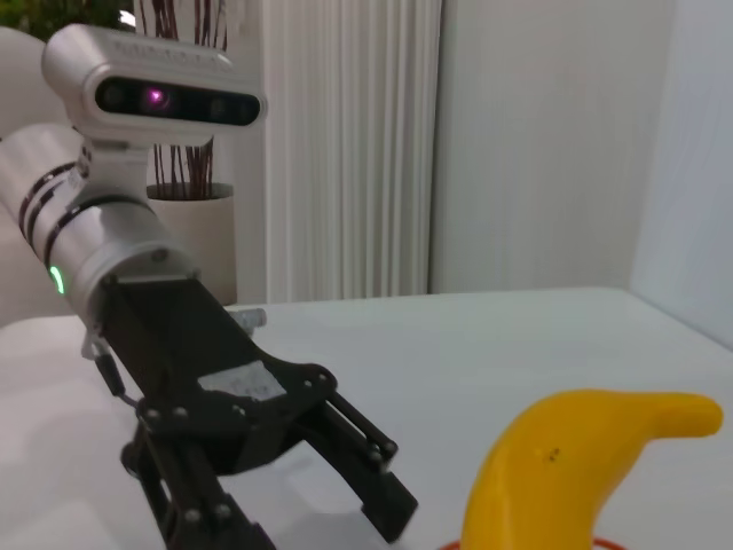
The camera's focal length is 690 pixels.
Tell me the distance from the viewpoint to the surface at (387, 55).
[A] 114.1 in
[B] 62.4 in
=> [B]
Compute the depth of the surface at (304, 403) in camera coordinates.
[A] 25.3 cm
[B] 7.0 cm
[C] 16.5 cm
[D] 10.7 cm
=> [A]
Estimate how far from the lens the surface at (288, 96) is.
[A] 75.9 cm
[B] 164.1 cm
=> [B]
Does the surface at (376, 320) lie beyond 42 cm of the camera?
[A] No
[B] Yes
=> [B]
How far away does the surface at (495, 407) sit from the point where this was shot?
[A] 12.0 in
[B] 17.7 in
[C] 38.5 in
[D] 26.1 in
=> [B]
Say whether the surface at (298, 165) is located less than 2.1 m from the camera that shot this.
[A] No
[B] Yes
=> [B]
